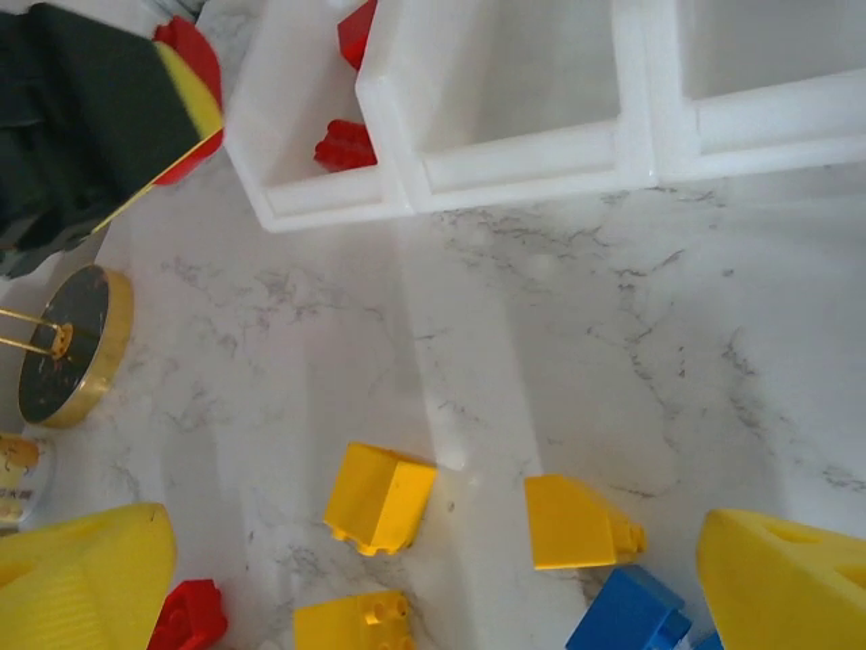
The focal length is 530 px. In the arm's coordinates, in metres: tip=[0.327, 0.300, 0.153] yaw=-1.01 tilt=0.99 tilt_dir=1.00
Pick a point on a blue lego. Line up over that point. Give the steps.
Blue lego: at (636, 615)
Spot straight below the gripper: (612, 552)
Offset right in the picture ≈ 0.005 m
Offset up in the picture ≈ -0.018 m
Picture right, in the arm's axes = (cos(yaw), sin(yaw)) = (cos(-1.01), sin(-1.01)) = (0.532, -0.847)
Picture up, in the arm's axes = (-sin(yaw), cos(yaw)) = (0.847, 0.532)
Move = offset right × picture right + offset up × picture up = 0.005 × (0.532, -0.847) + (-0.018) × (0.847, 0.532) = (-0.013, -0.014) m
Target = tip + move = (0.327, 0.300) + (-0.013, -0.014) = (0.314, 0.286) m
Distance to move = √((-0.013)² + (-0.014)²) = 0.019 m
Already lined up (within 0.02 m)? 0.019 < 0.02, so yes
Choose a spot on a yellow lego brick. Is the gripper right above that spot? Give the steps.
Yellow lego brick: at (578, 531)
Spot straight below the gripper: (612, 552)
Offset right in the picture ≈ -0.011 m
Offset up in the picture ≈ 0.007 m
Picture right, in the arm's axes = (cos(yaw), sin(yaw)) = (cos(-1.01), sin(-1.01)) = (0.532, -0.847)
Picture up, in the arm's axes = (-sin(yaw), cos(yaw)) = (0.847, 0.532)
Move = offset right × picture right + offset up × picture up = -0.011 × (0.532, -0.847) + 0.007 × (0.847, 0.532) = (0.000, 0.013) m
Target = tip + move = (0.327, 0.300) + (0.000, 0.013) = (0.327, 0.313) m
Distance to move = √(0.000² + 0.013²) = 0.013 m
Lined up (within 0.02 m)? 0.013 < 0.02, so yes
